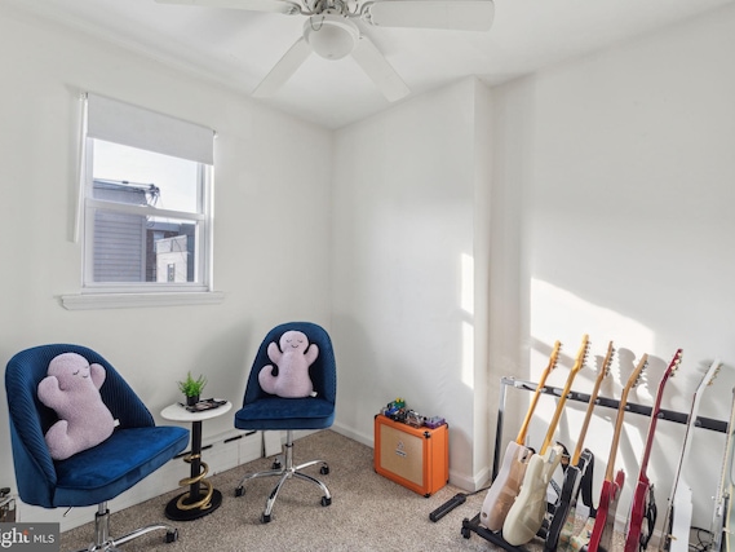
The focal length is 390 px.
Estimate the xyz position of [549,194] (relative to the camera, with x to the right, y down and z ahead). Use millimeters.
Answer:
(1046, -466, 2200)

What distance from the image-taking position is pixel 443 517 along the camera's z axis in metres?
2.06

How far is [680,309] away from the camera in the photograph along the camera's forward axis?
5.79 ft

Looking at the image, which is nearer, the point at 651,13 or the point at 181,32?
the point at 651,13

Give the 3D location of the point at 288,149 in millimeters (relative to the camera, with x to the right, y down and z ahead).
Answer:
(-597, -967, 3019)

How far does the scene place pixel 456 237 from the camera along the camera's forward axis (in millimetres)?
2412

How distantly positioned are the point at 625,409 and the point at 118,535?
2496 mm

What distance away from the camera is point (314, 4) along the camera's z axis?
149 cm

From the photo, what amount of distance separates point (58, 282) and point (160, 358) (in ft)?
2.16

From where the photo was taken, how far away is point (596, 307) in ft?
6.62

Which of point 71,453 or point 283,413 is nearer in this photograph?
point 71,453

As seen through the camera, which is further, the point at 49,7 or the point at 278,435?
the point at 278,435

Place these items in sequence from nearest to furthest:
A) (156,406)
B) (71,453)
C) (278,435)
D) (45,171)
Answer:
(71,453) < (45,171) < (156,406) < (278,435)

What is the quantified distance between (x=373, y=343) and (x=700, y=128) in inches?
88.4

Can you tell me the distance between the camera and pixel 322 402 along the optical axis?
2375mm

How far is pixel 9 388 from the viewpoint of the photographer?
63.3 inches

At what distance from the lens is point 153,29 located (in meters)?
2.04

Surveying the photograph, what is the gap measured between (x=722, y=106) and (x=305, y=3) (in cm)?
183

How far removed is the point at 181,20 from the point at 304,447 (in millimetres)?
2743

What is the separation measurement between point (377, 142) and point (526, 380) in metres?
1.94

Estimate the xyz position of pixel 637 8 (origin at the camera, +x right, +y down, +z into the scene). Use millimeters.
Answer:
(1225, -1212, 1724)

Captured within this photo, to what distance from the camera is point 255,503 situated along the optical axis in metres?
2.22

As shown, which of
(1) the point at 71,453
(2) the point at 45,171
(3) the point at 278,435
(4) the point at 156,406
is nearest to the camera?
(1) the point at 71,453
